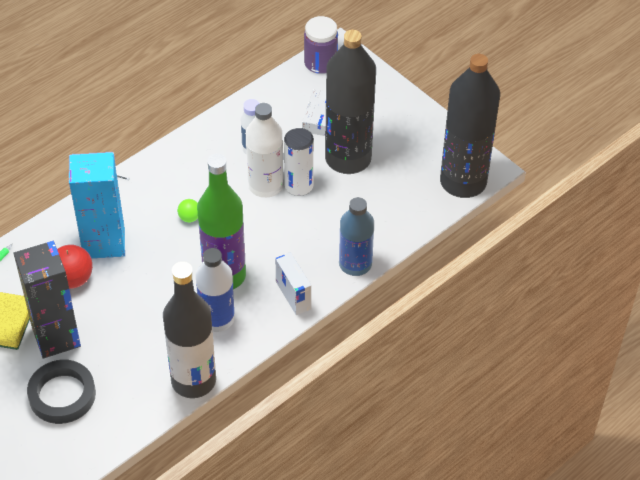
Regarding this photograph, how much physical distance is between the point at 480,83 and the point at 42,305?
2.690ft

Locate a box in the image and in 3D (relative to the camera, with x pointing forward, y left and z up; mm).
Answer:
(47, 298), at (2374, 437, -94)

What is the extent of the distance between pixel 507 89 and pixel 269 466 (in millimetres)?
1919

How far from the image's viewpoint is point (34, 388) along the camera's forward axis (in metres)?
2.426

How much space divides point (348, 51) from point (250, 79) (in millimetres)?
1245

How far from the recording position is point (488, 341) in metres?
2.339

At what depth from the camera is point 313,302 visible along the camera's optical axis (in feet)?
8.429

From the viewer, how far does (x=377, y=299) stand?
3.341 m

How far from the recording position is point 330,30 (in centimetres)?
284.5

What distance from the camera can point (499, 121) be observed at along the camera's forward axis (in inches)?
145.03

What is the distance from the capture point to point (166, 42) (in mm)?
3846

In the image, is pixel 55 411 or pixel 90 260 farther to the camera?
pixel 90 260

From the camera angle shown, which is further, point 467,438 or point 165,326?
point 467,438

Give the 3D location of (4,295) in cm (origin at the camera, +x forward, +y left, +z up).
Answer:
(254.1, 54.1, -9.5)

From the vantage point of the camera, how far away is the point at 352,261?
2573 millimetres

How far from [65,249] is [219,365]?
33.8 centimetres

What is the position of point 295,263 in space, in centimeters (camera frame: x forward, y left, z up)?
(253.3, 4.2, -4.0)

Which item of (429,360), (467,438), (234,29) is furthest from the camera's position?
(234,29)
